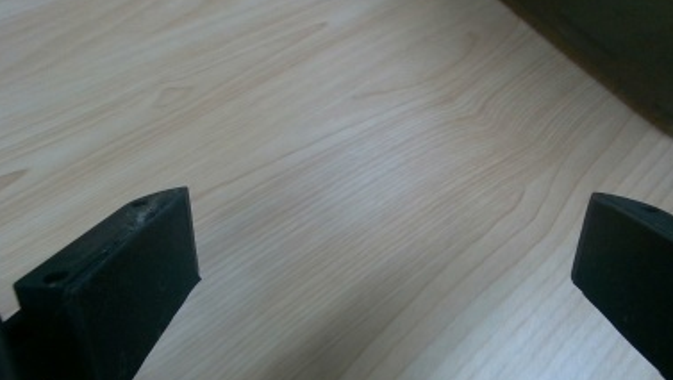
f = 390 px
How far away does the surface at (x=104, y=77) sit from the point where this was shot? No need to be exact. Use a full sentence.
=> The range from the camera to the surface at (x=104, y=77) is 8 in.
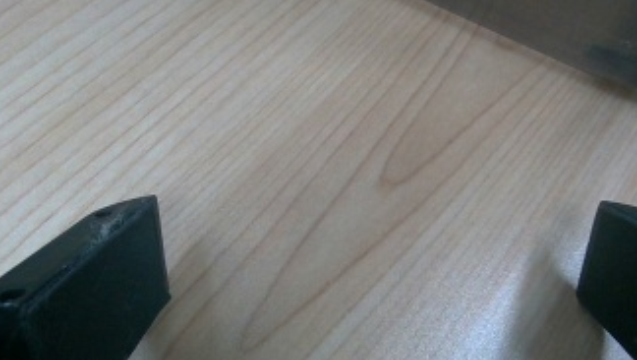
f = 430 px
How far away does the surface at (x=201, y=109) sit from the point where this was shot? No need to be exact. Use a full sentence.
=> The range from the camera to the surface at (x=201, y=109) is 5 in.
